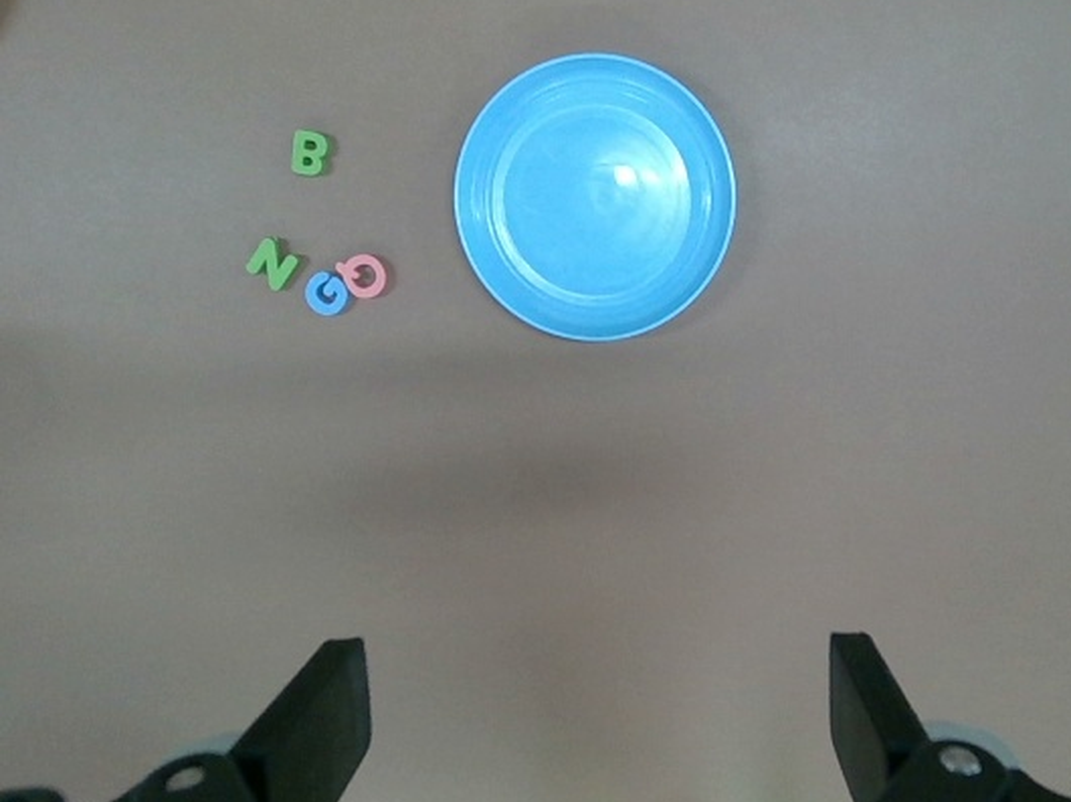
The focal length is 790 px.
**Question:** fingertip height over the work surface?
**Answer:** 42.9 cm

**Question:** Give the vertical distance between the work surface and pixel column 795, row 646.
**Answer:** 0.0 cm

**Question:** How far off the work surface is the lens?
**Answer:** 58.0 cm

